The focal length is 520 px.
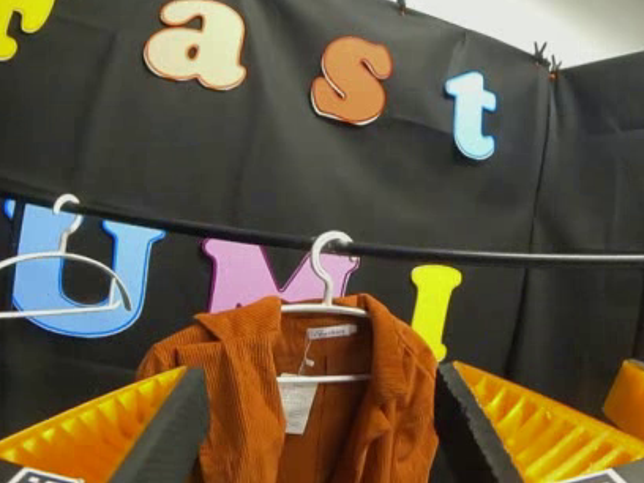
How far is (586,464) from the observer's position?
98 mm

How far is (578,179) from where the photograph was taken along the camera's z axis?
1.22m

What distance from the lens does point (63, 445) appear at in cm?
10.7

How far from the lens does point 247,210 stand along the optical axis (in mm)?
1063

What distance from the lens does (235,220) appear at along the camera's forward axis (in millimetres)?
1054

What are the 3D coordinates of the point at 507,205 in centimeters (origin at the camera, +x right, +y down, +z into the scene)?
(50.9, -9.5, 132.4)

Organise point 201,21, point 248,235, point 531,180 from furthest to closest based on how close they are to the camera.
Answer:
point 531,180 → point 201,21 → point 248,235

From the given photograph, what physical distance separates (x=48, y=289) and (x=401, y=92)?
973 mm

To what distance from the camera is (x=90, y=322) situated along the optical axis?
3.086ft

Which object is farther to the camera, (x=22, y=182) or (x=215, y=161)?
(x=215, y=161)

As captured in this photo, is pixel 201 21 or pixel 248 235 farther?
pixel 201 21

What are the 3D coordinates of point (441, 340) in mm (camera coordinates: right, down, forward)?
(300, 297, 1257)

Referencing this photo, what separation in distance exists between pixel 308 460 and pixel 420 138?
36.01 inches

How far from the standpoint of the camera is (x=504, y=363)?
4.380 ft

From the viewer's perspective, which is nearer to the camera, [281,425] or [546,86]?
[281,425]

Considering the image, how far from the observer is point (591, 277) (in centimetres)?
122.5

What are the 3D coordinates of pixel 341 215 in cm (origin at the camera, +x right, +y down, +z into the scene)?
(4.5, -6.6, 114.3)

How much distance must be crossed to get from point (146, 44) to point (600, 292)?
4.308ft

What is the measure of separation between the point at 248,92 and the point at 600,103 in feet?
2.94

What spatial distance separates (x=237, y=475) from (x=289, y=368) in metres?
0.16

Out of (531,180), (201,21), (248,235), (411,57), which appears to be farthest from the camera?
(531,180)

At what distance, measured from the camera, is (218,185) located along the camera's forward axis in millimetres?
1039

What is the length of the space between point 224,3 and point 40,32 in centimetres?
43.8
